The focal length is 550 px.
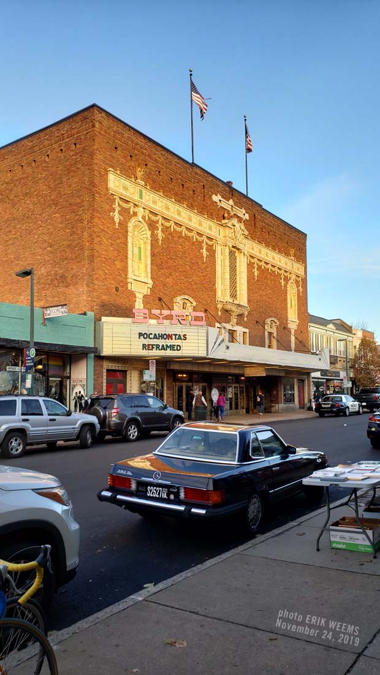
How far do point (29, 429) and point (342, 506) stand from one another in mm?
10224

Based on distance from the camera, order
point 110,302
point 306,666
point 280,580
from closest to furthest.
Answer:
point 306,666 → point 280,580 → point 110,302

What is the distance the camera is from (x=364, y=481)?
5.75m

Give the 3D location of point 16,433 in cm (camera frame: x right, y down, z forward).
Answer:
(-492, 271, 1542)

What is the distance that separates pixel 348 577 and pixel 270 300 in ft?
128

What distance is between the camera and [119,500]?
272 inches

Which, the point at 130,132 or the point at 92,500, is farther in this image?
the point at 130,132

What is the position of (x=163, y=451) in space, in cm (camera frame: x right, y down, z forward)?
(-37, 161, 766)

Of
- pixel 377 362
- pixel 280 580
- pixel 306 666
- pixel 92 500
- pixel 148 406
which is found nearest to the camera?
pixel 306 666

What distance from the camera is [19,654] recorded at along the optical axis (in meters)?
2.78

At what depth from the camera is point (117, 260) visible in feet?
94.2

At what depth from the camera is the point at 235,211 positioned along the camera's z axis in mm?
38938

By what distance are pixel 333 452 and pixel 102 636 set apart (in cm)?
1209

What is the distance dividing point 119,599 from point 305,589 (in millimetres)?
1647

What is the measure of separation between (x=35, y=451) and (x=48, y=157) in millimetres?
18592

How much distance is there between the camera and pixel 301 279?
160 ft

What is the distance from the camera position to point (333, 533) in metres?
5.95

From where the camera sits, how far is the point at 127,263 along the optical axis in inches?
1156

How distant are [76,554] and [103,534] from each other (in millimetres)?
2675

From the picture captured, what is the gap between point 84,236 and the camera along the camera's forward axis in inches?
1083

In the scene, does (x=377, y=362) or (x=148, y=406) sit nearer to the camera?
(x=148, y=406)

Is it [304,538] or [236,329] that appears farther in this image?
[236,329]

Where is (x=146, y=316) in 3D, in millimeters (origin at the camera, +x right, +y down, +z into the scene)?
(-2270, -1111, 28641)
